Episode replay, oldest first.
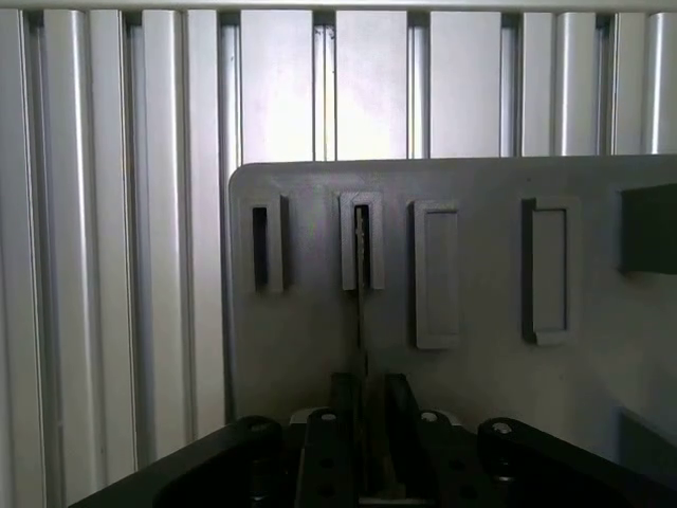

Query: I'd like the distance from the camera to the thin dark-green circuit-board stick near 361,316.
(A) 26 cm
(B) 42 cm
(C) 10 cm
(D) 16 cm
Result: D
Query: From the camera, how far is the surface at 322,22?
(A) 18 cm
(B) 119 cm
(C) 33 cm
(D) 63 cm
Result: A
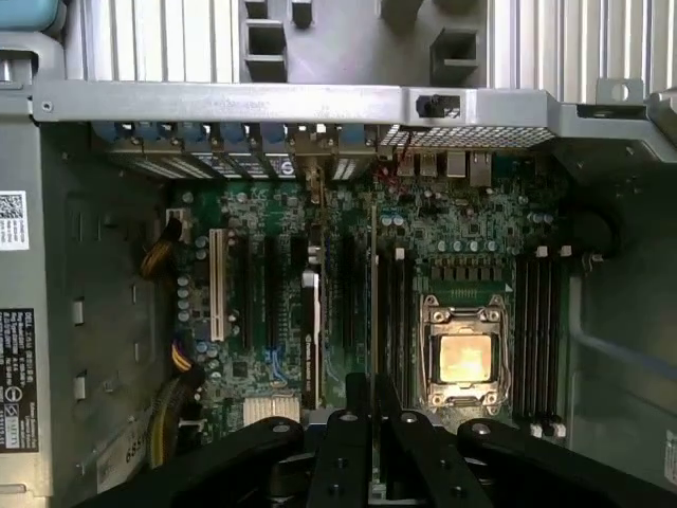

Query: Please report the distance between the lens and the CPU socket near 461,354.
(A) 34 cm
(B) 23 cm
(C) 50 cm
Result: A
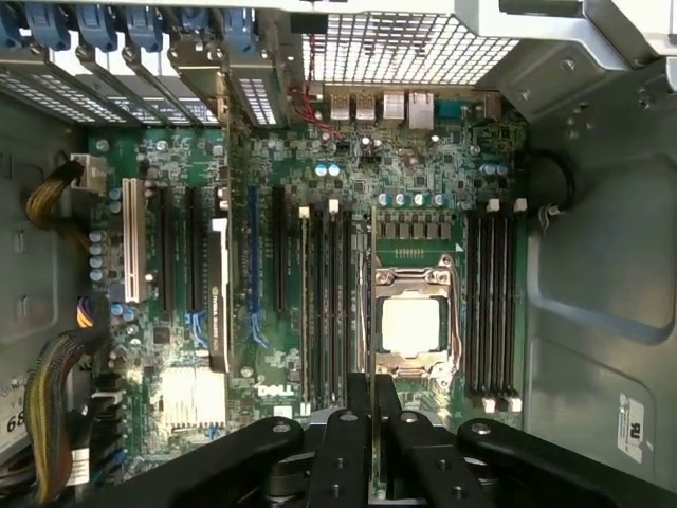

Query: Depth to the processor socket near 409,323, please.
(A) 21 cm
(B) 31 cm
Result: B
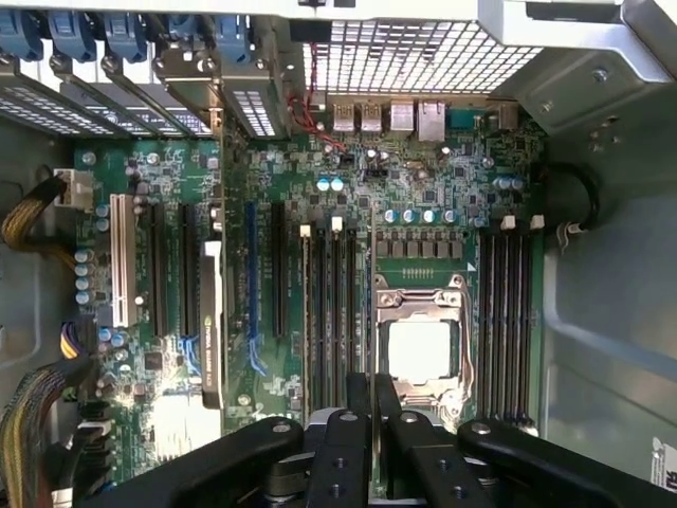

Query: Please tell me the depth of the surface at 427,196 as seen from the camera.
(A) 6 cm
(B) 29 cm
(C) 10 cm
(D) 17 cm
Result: B
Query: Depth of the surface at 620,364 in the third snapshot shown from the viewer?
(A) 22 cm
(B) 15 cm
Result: A
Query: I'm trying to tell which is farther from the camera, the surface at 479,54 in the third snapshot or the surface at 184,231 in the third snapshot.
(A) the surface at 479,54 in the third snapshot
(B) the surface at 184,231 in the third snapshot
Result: B
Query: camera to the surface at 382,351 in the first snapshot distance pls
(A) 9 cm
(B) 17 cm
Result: B
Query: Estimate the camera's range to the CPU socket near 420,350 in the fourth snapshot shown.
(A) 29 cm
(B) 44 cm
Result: A
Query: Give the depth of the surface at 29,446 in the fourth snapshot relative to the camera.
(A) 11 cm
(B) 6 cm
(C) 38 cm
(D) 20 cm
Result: D
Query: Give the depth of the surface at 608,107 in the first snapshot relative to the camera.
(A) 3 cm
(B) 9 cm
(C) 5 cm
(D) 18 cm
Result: D
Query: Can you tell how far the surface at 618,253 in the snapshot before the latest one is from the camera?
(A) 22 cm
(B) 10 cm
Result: A
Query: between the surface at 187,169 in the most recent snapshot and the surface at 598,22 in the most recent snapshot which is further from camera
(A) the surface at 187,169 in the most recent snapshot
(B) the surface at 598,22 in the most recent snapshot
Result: A
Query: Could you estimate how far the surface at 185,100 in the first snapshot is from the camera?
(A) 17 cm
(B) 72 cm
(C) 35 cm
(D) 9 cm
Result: A
